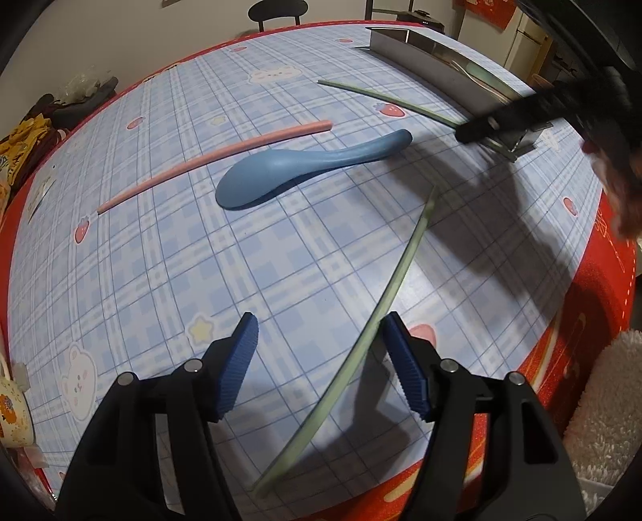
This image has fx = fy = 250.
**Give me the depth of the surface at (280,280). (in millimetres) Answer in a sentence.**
Along the camera's viewing axis, the surface at (280,280) is 135 mm out.

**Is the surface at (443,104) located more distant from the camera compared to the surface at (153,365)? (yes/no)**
Yes

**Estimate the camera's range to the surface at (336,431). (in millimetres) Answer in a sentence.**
From where the picture was taken, the surface at (336,431) is about 102 mm away.

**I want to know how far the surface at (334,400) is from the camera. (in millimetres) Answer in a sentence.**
The distance from the camera to the surface at (334,400) is 109 mm.

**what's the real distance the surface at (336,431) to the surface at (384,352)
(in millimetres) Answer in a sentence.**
The estimated distance from the surface at (384,352) to the surface at (336,431) is 49 mm.

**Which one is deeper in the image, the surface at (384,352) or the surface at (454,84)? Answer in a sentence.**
Of the surface at (454,84) and the surface at (384,352), the more distant from the viewpoint is the surface at (454,84).

